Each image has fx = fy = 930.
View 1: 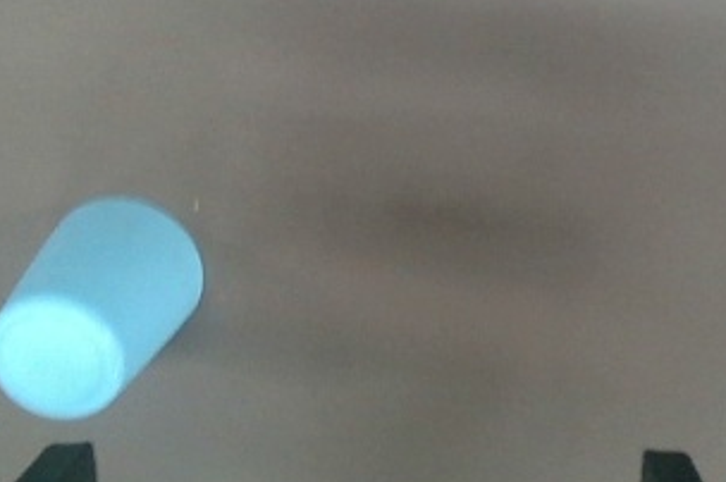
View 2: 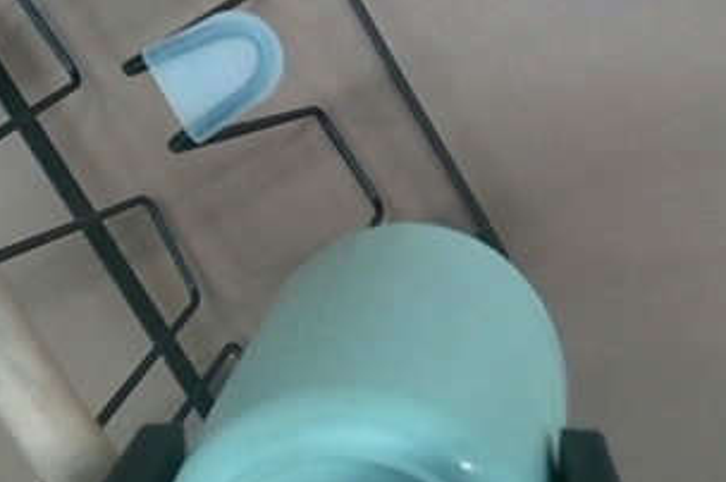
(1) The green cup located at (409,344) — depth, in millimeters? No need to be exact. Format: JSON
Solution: {"value_mm": 150}
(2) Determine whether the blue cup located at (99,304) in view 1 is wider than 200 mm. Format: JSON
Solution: {"value": false}
